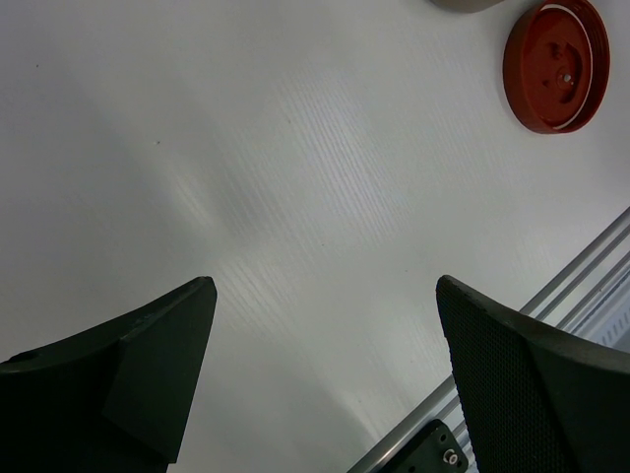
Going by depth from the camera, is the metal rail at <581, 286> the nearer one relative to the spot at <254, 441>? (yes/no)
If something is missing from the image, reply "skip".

No

